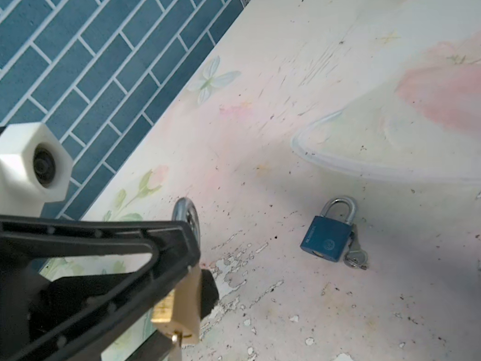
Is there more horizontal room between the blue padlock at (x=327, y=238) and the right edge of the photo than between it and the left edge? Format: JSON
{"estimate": "no"}
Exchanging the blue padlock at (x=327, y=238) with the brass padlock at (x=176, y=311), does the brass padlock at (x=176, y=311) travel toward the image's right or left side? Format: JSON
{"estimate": "right"}
